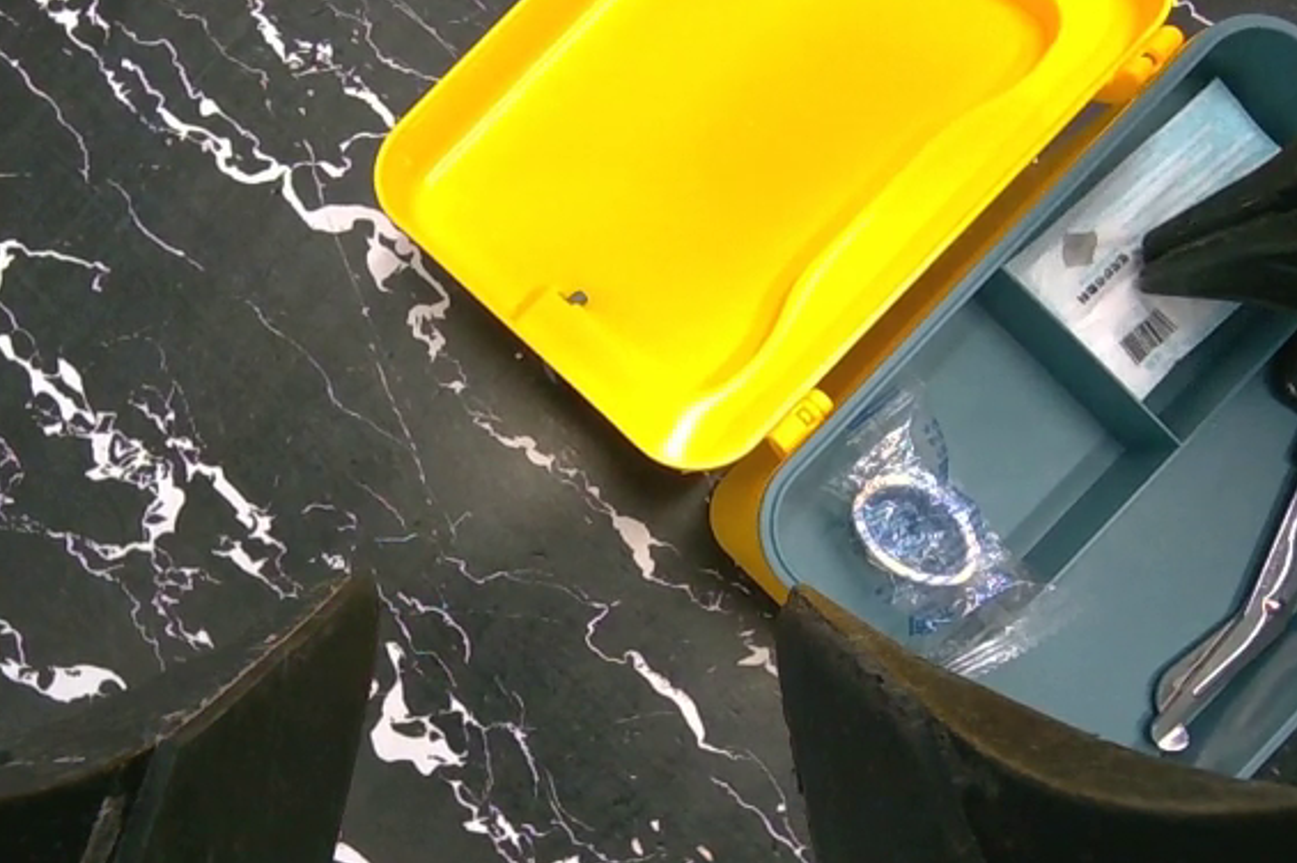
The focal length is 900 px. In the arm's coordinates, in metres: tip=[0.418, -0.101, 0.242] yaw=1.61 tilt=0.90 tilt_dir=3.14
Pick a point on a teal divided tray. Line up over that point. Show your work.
Teal divided tray: pixel (1137, 506)
Going straight down, the gripper lands at: (554, 549)
Gap right in the picture ≈ 0.178 m
Gap up in the picture ≈ 0.017 m
Picture right, in the arm's axes = (cos(yaw), sin(yaw)) = (cos(1.61), sin(1.61)) = (-0.039, 0.999)
Picture up, in the arm's axes = (-sin(yaw), cos(yaw)) = (-0.999, -0.039)
Move = gap right * picture right + gap up * picture up = 0.178 * (-0.039, 0.999) + 0.017 * (-0.999, -0.039) = (-0.024, 0.177) m
Goal = tip + move = (0.418, -0.101) + (-0.024, 0.177) = (0.394, 0.076) m
Length of the move = sqrt((-0.024)^2 + 0.177^2) = 0.179 m
Lined up before moving (within 0.02 m)? 0.179 >= 0.02, so no
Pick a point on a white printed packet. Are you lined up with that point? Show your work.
White printed packet: pixel (1082, 267)
Going straight down, the gripper lands at: (554, 549)
Gap right in the picture ≈ 0.157 m
Gap up in the picture ≈ 0.089 m
Picture right, in the arm's axes = (cos(yaw), sin(yaw)) = (cos(1.61), sin(1.61)) = (-0.039, 0.999)
Picture up, in the arm's axes = (-sin(yaw), cos(yaw)) = (-0.999, -0.039)
Move = gap right * picture right + gap up * picture up = 0.157 * (-0.039, 0.999) + 0.089 * (-0.999, -0.039) = (-0.095, 0.153) m
Goal = tip + move = (0.418, -0.101) + (-0.095, 0.153) = (0.323, 0.052) m
Length of the move = sqrt((-0.095)^2 + 0.153^2) = 0.180 m
Lined up (within 0.02 m)? 0.180 >= 0.02, so no
